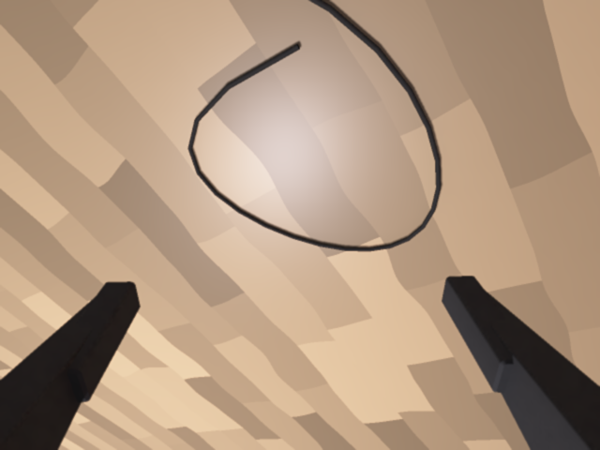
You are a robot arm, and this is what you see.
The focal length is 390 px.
[request] Which one is farther, camera-wise: the surface at column 345, row 386 or the surface at column 173, row 436?
[reply] The surface at column 173, row 436
[request] Say how far the surface at column 276, row 113 is from the surface at column 7, row 135. Answer in cm.
[reply] 21.4 centimetres
[request] Assess if the surface at column 247, row 199 is at a larger distance from the camera than the surface at column 80, row 257. Reply YES or NO.
[reply] NO
[request] Report the depth value at the surface at column 276, row 113. Answer in cm.
[reply] 24.2 centimetres
[request] From the camera, how far is the surface at column 7, row 135? Answer in cm.
[reply] 29.7 centimetres
